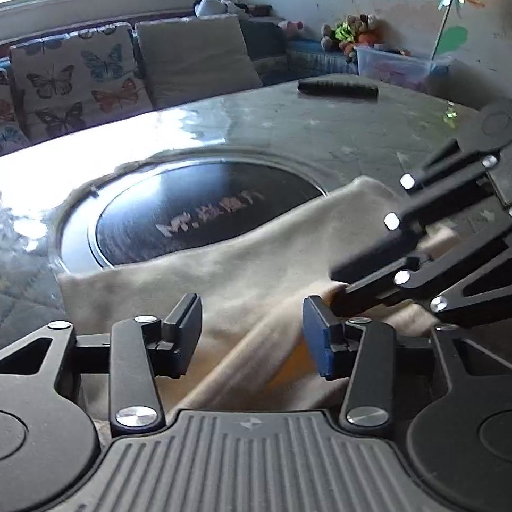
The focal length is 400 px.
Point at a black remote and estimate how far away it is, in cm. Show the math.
Pixel: (319, 87)
Endpoints: (297, 85), (378, 91)
Span in pixels = √((378 - 297)² + (91 - 85)²) = 81 px
Real span ≈ 16.2 cm
Distance = focal length × real span / span in pixels = 400 × 16.2 / 81 = 80.0 cm
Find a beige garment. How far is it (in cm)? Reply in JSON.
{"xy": [251, 360], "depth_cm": 16.1}
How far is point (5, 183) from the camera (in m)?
0.441
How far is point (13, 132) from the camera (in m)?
1.429
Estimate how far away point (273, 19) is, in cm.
242.6
